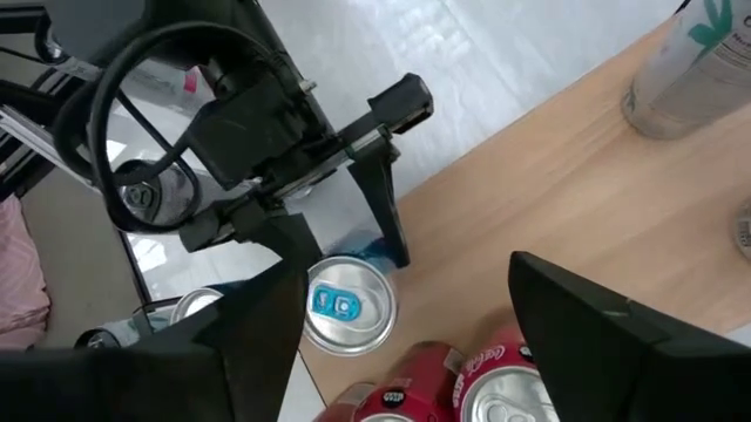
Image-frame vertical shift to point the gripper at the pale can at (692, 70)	up
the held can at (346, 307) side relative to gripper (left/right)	left
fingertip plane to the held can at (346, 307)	66 millimeters
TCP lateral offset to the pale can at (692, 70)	right by 141 millimeters
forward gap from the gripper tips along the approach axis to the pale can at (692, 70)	95 millimeters
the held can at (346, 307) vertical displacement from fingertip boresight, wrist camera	down by 57 millimeters
